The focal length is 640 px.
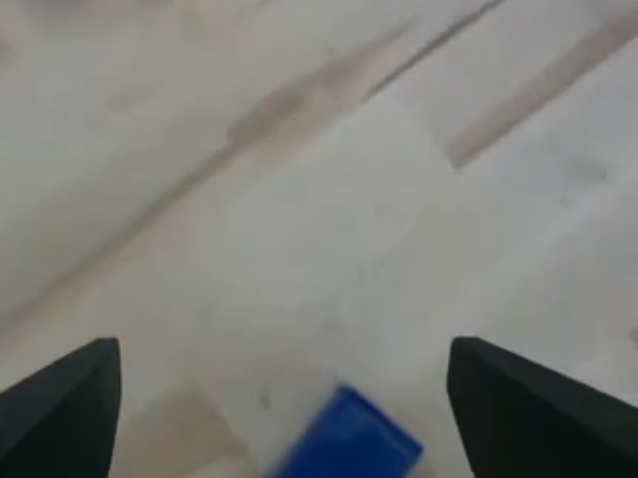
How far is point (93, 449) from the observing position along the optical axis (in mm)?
85

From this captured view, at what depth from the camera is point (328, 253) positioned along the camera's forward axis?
0.234 metres

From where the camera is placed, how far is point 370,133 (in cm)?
24.5

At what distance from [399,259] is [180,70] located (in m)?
0.107

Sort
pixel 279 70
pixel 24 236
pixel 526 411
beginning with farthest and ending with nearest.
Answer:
pixel 279 70, pixel 24 236, pixel 526 411

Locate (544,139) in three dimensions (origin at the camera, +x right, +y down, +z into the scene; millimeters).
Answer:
(85, -38, 258)

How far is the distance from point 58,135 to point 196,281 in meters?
0.074

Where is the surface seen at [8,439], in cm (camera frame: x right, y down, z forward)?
(-3.3, 2.1, 6.4)

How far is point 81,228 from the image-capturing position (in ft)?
0.723

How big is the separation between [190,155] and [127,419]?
3.82 inches

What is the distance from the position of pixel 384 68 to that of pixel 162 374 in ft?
0.464

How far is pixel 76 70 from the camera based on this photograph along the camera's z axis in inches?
9.00

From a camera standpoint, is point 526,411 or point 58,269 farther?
point 58,269

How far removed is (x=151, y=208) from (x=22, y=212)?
1.81 inches

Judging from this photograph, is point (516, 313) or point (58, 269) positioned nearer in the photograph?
point (58, 269)

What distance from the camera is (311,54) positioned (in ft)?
0.808

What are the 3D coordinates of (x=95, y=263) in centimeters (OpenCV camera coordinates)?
(-8.0, 0.9, 22.0)

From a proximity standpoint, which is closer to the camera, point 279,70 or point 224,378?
point 224,378

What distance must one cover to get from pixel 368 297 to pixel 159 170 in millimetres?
88

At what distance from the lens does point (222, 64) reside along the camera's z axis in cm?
23.9

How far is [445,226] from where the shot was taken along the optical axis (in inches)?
9.57

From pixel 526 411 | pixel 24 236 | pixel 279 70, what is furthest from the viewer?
pixel 279 70

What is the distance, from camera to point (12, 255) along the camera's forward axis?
215 millimetres
